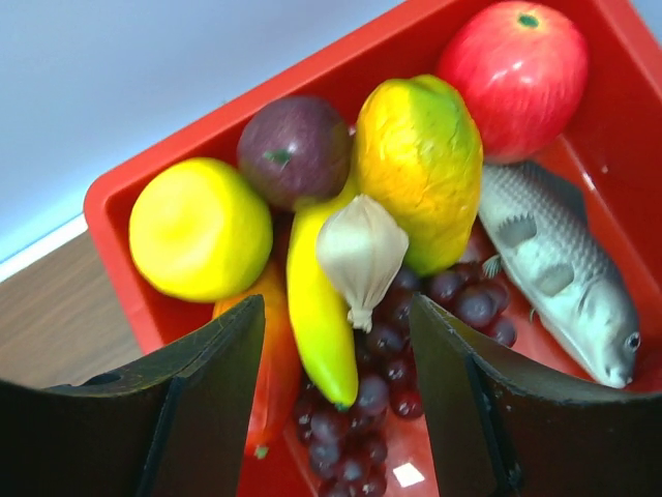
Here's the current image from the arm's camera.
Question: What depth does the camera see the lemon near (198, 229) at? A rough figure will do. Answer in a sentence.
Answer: That's 19 centimetres.

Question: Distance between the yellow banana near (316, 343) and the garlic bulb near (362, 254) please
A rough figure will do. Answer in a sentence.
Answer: I get 5 centimetres.

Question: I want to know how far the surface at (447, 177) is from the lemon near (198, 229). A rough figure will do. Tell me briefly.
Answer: Estimated: 12 centimetres.

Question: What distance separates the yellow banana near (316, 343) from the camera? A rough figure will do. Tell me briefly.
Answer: Approximately 20 centimetres.

